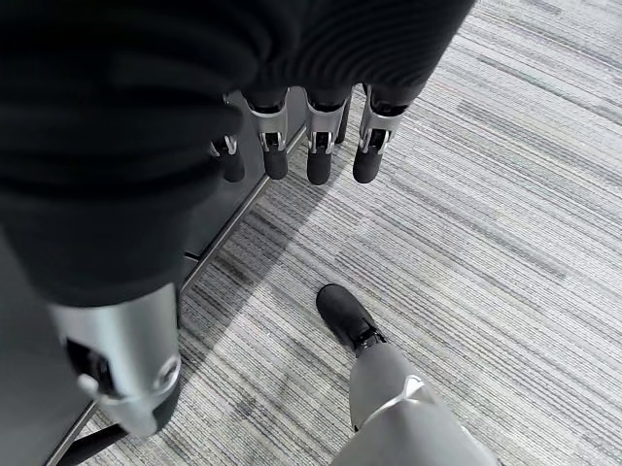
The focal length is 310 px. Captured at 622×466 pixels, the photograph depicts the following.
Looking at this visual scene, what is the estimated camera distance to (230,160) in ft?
0.501

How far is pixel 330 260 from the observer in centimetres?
59.3

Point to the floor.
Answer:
(505,195)

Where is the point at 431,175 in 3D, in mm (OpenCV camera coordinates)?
(269, -145, 618)

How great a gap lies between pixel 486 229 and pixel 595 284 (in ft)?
0.655

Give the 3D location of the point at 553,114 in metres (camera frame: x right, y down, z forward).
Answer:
(0.525, -0.273, 0.627)

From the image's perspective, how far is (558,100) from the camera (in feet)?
2.080

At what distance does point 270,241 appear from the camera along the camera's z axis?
61.5 centimetres

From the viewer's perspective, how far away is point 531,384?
50.8cm

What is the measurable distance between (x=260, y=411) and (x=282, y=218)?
35.8cm

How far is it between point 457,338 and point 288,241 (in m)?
0.351

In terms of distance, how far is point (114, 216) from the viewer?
5.5cm

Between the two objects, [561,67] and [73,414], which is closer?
[73,414]

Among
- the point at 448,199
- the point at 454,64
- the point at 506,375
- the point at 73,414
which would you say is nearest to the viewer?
the point at 73,414

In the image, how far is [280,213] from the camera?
62.9 cm

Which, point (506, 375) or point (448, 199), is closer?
point (506, 375)

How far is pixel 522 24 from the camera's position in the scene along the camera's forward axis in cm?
69.6

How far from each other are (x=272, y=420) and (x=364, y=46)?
0.584 m
